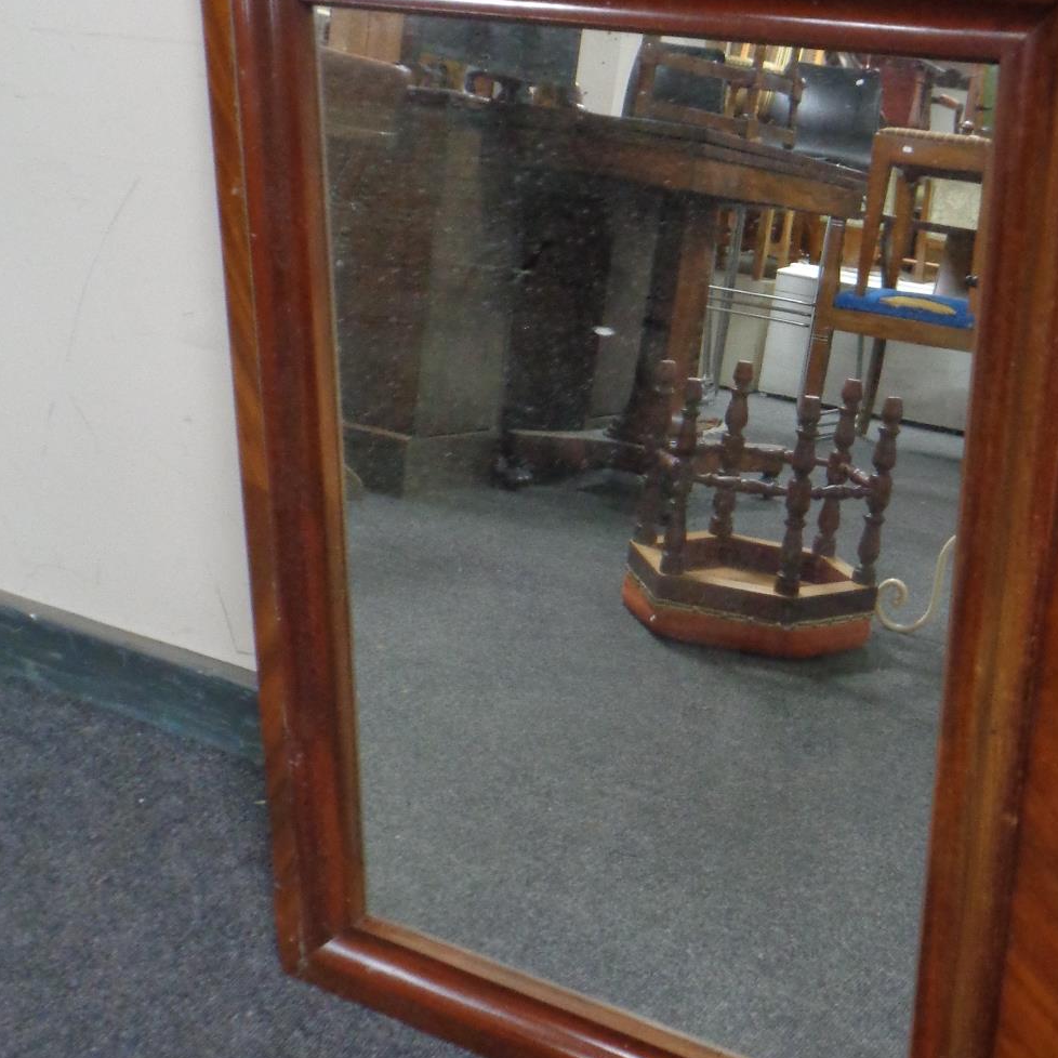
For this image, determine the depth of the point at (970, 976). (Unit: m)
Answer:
1.07 m
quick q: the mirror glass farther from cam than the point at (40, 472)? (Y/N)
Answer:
N
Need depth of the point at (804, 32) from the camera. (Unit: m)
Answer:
1.03 m
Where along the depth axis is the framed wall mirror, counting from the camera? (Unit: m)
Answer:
1.17 m
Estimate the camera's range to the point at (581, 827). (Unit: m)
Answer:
1.22 m
